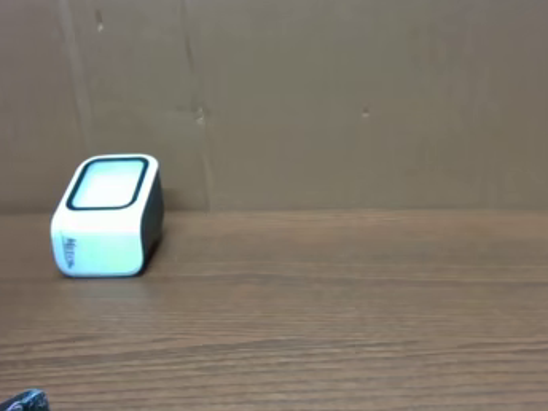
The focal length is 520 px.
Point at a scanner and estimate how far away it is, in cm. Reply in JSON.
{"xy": [109, 217], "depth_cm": 49.8}
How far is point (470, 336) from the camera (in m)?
0.408
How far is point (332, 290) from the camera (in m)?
0.478
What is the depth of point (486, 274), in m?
0.491
